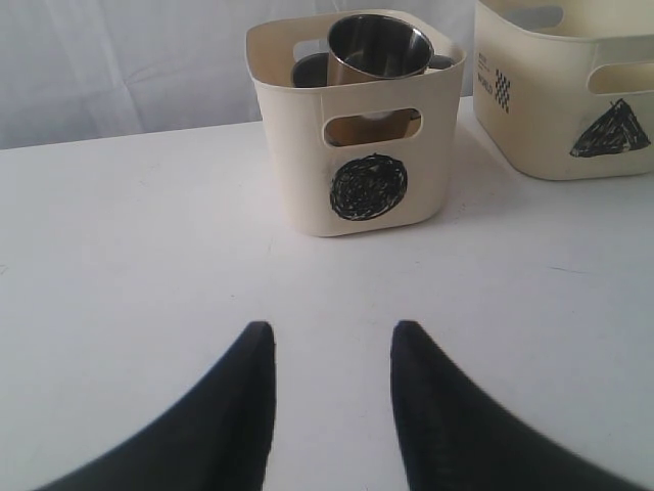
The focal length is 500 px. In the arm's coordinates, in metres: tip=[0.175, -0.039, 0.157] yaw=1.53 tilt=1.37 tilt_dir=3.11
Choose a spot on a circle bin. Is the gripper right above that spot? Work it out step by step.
Circle bin: at (359, 152)
Going straight down, the gripper lands: below the image
Error right in the image ≈ 0.024 m
Error up in the image ≈ 0.323 m
Image right, in the arm's axes = (cos(yaw), sin(yaw)) = (cos(1.53), sin(1.53)) = (0.041, 0.999)
Image up, in the arm's axes = (-sin(yaw), cos(yaw)) = (-0.999, 0.041)
Move = error right × image right + error up × image up = 0.024 × (0.041, 0.999) + 0.323 × (-0.999, 0.041) = (-0.322, 0.037) m
New position = tip + move = (0.175, -0.039) + (-0.322, 0.037) = (-0.147, -0.002) m
Distance to move = √((-0.322)² + 0.037²) = 0.324 m
Lined up (within 0.02 m)? 0.324 ≥ 0.02, so no
